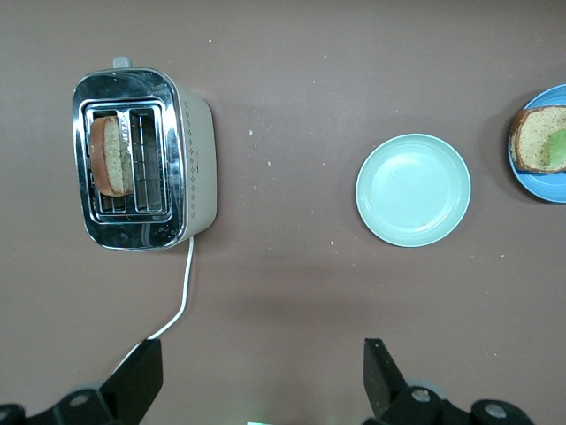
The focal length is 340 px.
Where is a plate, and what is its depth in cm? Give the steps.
Position in the image: (413, 186)
Endpoints: (372, 231), (454, 150)
Apparent size = sqrt((454 - 372)^2 + (231 - 150)^2) = 115 px
Real size ≈ 19.6 cm
Distance from the camera = focal length * real size / apparent size = 340 * 19.6 / 115 = 57.9 cm
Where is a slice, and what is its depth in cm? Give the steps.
Position in the image: (110, 159)
Endpoints: (105, 117), (114, 195)
Apparent size = sqrt((114 - 105)^2 + (195 - 117)^2) = 79 px
Real size ≈ 9.9 cm
Distance from the camera = focal length * real size / apparent size = 340 * 9.9 / 79 = 42.6 cm
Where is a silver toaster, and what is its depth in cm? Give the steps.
Position in the image: (164, 121)
Endpoints: (138, 68), (152, 248)
Apparent size = sqrt((152 - 138)^2 + (248 - 68)^2) = 181 px
Real size ≈ 24.1 cm
Distance from the camera = focal length * real size / apparent size = 340 * 24.1 / 181 = 45.3 cm
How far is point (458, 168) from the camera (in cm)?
59.0
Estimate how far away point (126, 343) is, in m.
0.69
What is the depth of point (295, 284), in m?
0.66
